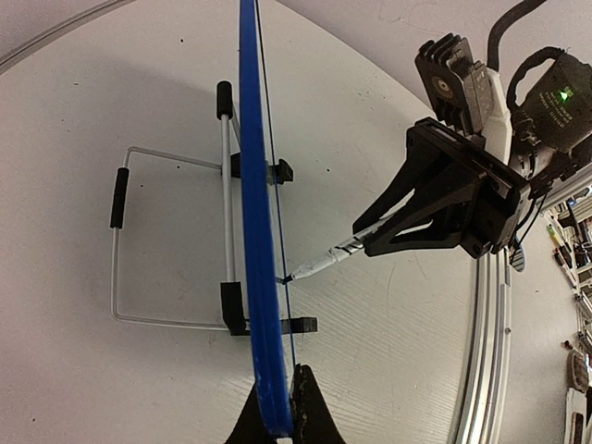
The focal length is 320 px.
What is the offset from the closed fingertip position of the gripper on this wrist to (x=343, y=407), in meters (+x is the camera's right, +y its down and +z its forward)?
(0.052, 0.131, 0.166)

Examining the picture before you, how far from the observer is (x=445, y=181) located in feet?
0.59

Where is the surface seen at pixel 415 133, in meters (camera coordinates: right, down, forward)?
(0.092, -0.059, 0.209)

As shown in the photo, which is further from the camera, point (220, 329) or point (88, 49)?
point (88, 49)

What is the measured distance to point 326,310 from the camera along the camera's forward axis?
0.30 metres

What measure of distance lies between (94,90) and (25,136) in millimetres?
98

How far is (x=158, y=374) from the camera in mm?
212

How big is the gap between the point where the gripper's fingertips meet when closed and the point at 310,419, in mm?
31

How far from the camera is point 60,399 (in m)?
0.17

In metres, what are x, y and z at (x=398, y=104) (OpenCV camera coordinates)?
(0.213, -0.217, 0.559)

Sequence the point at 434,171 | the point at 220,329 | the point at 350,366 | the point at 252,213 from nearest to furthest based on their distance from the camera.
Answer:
the point at 252,213 < the point at 434,171 < the point at 220,329 < the point at 350,366

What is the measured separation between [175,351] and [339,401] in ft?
0.52

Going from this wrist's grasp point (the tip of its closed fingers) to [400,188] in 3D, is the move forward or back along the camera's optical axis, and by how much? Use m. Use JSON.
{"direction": "forward", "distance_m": 0.100}

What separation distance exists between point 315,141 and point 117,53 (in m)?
0.29

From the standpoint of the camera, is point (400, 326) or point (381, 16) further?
point (381, 16)

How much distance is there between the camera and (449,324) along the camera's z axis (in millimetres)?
364

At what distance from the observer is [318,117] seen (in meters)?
0.43

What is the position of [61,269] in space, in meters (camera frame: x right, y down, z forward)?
(-0.188, 0.044, 0.212)

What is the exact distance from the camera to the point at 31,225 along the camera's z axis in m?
0.21

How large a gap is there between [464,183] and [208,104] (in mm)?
298

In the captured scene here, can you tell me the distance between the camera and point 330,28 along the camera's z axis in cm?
59.3

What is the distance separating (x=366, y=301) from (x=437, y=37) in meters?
0.54

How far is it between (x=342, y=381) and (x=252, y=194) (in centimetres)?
27.0

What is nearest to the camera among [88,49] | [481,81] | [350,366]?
[481,81]

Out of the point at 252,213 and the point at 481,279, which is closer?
the point at 252,213

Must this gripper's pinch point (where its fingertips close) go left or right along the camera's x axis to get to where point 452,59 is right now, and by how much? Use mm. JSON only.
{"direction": "right", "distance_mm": 79}

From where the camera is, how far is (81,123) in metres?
0.27
